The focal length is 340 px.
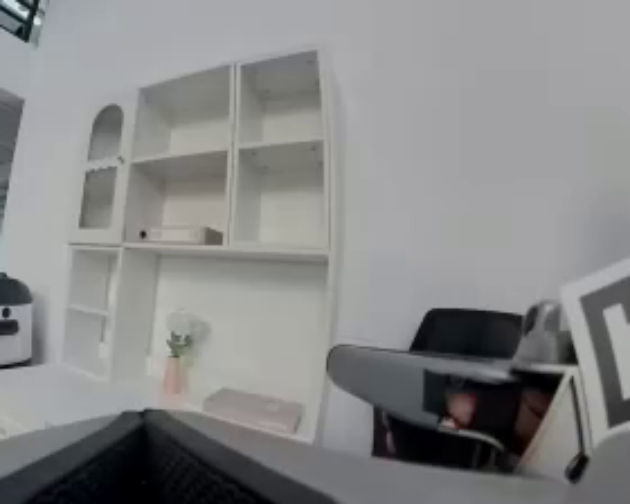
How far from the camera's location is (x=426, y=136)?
1.200 metres

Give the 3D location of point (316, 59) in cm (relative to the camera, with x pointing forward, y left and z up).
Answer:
(109.3, -4.4, 62.8)

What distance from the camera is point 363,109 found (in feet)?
4.094

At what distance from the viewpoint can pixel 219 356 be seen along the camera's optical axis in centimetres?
122.8

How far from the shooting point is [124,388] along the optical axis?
1.017 m

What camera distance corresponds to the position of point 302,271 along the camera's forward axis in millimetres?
1219

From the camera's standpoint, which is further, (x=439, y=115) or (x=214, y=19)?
(x=214, y=19)

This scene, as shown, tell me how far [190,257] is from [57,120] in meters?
1.349

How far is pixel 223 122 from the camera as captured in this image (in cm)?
133.9

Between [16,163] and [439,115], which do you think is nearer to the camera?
[439,115]

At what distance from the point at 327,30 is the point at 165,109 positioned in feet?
2.483

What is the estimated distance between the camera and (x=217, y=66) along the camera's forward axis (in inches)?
43.11

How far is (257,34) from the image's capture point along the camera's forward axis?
4.478ft

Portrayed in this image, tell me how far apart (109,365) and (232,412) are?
0.492 m

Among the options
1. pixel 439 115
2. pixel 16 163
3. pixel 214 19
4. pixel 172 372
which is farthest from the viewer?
pixel 16 163

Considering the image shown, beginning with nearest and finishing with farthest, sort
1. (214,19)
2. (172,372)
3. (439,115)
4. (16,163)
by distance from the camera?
(172,372) < (439,115) < (214,19) < (16,163)

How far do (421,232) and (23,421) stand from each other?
1.337 metres

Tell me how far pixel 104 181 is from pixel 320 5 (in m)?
1.176

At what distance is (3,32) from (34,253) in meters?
1.696

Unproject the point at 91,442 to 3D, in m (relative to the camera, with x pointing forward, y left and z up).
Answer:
(0.072, 0.055, -0.055)

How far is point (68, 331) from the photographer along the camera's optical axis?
3.598ft

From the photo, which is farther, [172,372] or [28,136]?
[28,136]

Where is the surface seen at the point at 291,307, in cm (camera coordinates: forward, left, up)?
(121.2, 7.6, -19.0)
